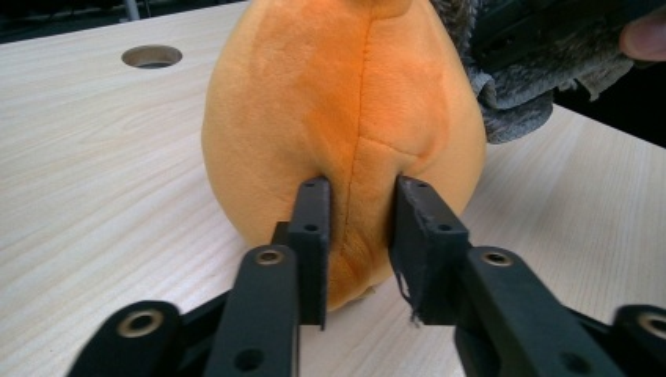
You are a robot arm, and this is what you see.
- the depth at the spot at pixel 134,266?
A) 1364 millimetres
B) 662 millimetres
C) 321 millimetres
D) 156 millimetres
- D
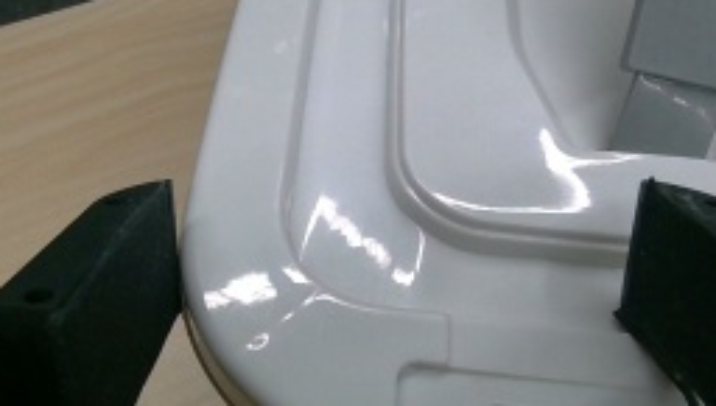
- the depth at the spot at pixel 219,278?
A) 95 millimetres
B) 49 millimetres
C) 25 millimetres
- A
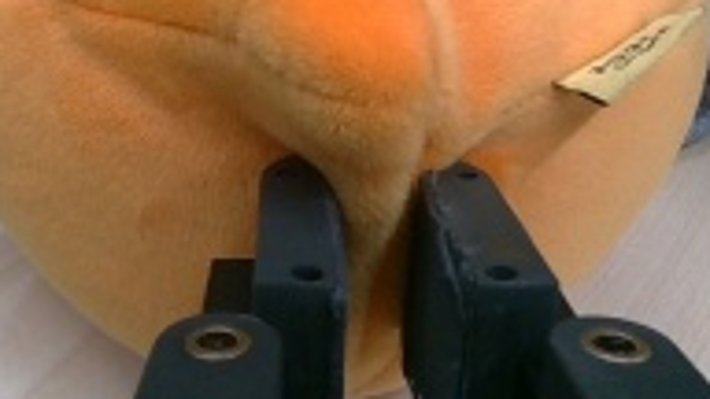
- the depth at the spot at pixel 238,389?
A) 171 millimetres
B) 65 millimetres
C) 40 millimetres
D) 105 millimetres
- B
